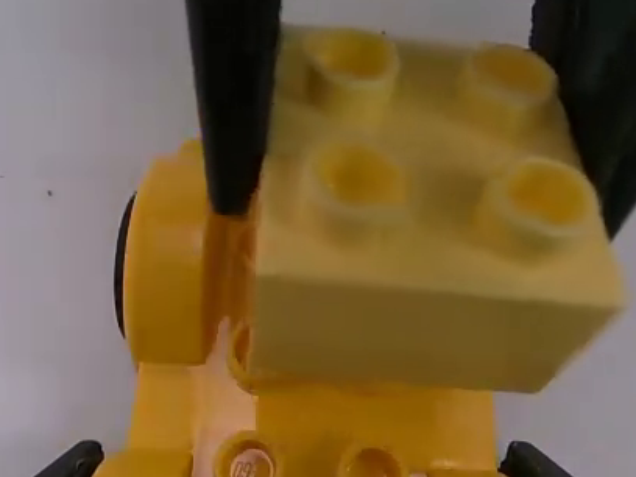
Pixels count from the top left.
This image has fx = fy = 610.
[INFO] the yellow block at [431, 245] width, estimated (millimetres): 32
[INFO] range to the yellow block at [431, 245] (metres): 0.055
